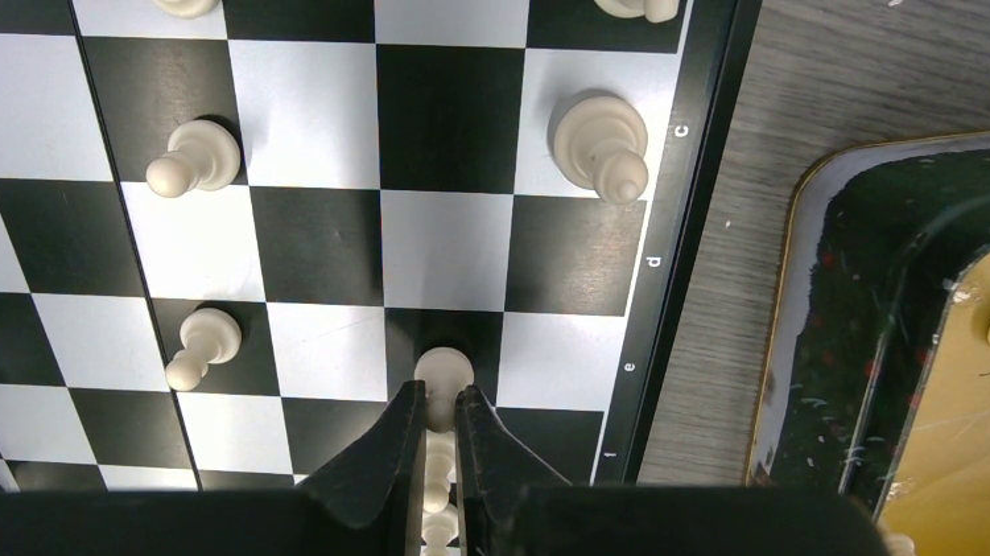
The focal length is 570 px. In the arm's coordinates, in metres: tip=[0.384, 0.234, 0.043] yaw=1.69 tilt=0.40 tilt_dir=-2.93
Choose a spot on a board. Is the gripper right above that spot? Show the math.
Board: at (400, 237)
Going straight down, the gripper lands at: (438, 393)
Offset right in the image: about -0.009 m
Offset up in the image: about 0.039 m
Image right, in the arm's axes = (cos(yaw), sin(yaw)) = (cos(1.69), sin(1.69)) = (-0.119, 0.993)
Image up, in the arm's axes = (-sin(yaw), cos(yaw)) = (-0.993, -0.119)
Move = offset right * image right + offset up * image up = -0.009 * (-0.119, 0.993) + 0.039 * (-0.993, -0.119) = (-0.038, -0.014) m
New position = tip + move = (0.384, 0.234) + (-0.038, -0.014) = (0.346, 0.220) m
Length of the move = sqrt((-0.038)^2 + (-0.014)^2) = 0.040 m
Lined up (within 0.02 m)? 0.040 >= 0.02, so no
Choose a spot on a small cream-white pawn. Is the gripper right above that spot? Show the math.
Small cream-white pawn: at (602, 131)
Going straight down, the gripper lands at: (438, 393)
Offset right in the image: about 0.034 m
Offset up in the image: about 0.066 m
Image right, in the arm's axes = (cos(yaw), sin(yaw)) = (cos(1.69), sin(1.69)) = (-0.119, 0.993)
Image up, in the arm's axes = (-sin(yaw), cos(yaw)) = (-0.993, -0.119)
Move = offset right * image right + offset up * image up = 0.034 * (-0.119, 0.993) + 0.066 * (-0.993, -0.119) = (-0.070, 0.026) m
New position = tip + move = (0.384, 0.234) + (-0.070, 0.026) = (0.314, 0.260) m
Length of the move = sqrt((-0.070)^2 + 0.026^2) = 0.075 m
Lined up (within 0.02 m)? 0.075 >= 0.02, so no
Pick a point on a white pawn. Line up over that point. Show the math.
White pawn: at (198, 165)
Going straight down, the gripper lands at: (438, 393)
Offset right in the image: about -0.049 m
Offset up in the image: about 0.060 m
Image right, in the arm's axes = (cos(yaw), sin(yaw)) = (cos(1.69), sin(1.69)) = (-0.119, 0.993)
Image up, in the arm's axes = (-sin(yaw), cos(yaw)) = (-0.993, -0.119)
Move = offset right * image right + offset up * image up = -0.049 * (-0.119, 0.993) + 0.060 * (-0.993, -0.119) = (-0.054, -0.056) m
New position = tip + move = (0.384, 0.234) + (-0.054, -0.056) = (0.330, 0.178) m
Length of the move = sqrt((-0.054)^2 + (-0.056)^2) = 0.078 m
Lined up already (within 0.02 m)? 0.078 >= 0.02, so no
